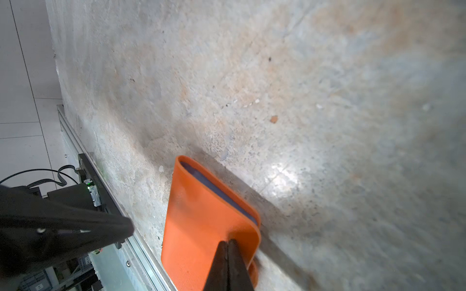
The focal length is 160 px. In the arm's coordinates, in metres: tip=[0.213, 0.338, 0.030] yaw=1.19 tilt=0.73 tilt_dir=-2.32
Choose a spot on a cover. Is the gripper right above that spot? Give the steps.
Cover: at (201, 221)
Going straight down, the gripper lands at: (240, 233)
Offset right in the image ≈ -0.020 m
Offset up in the image ≈ 0.008 m
Image right, in the arm's axes = (cos(yaw), sin(yaw)) = (cos(1.19), sin(1.19)) = (0.372, 0.928)
Image up, in the arm's axes = (-sin(yaw), cos(yaw)) = (-0.928, 0.372)
Move = offset right · image right + offset up · image up = -0.020 · (0.372, 0.928) + 0.008 · (-0.928, 0.372) = (-0.015, -0.016) m
Goal = tip + move = (0.213, 0.338) + (-0.015, -0.016) = (0.198, 0.322) m
Length of the move = √((-0.015)² + (-0.016)²) = 0.022 m
Lined up (within 0.02 m)? 0.022 ≥ 0.02, so no
